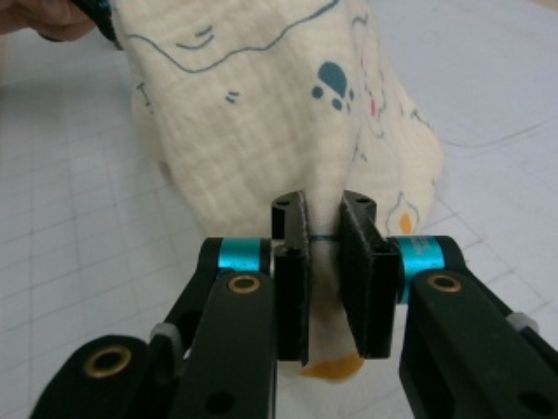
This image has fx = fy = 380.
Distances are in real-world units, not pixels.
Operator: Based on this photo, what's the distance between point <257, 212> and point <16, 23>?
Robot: Around 22.2 cm
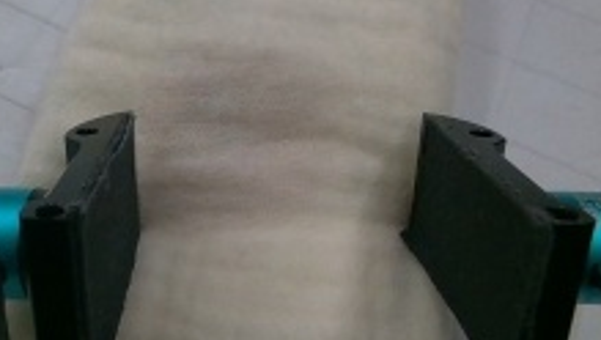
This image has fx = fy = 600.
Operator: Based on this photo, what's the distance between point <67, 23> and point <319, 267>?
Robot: Around 7.8 cm
